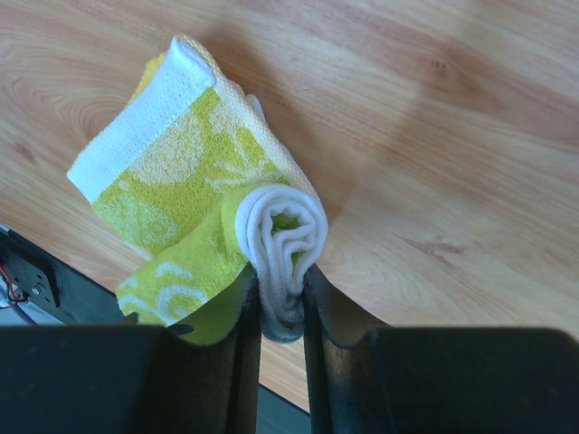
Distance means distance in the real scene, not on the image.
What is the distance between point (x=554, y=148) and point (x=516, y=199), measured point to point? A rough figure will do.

2 centimetres

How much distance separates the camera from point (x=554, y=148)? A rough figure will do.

11 centimetres

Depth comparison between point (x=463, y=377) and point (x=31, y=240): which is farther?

point (x=31, y=240)

